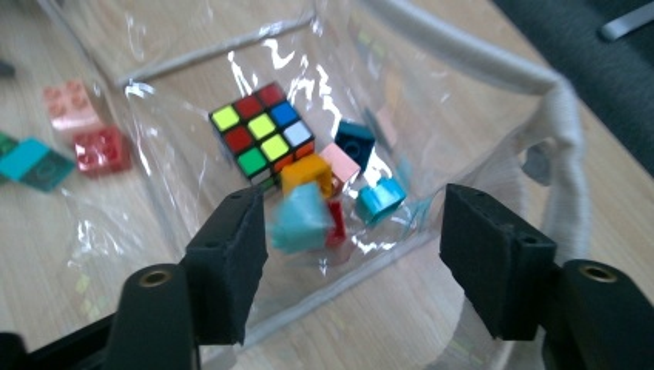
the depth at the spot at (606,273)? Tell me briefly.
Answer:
63 mm, roughly.
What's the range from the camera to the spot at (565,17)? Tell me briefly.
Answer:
Somewhere near 1310 mm.
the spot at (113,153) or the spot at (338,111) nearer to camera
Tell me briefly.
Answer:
That would be the spot at (113,153).
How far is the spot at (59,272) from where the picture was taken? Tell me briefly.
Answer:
Roughly 242 mm from the viewpoint.
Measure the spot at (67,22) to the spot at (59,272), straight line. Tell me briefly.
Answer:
Close to 228 mm.
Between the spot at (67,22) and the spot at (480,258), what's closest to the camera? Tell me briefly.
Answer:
Closer: the spot at (480,258)
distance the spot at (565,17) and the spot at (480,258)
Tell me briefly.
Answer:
~1667 mm
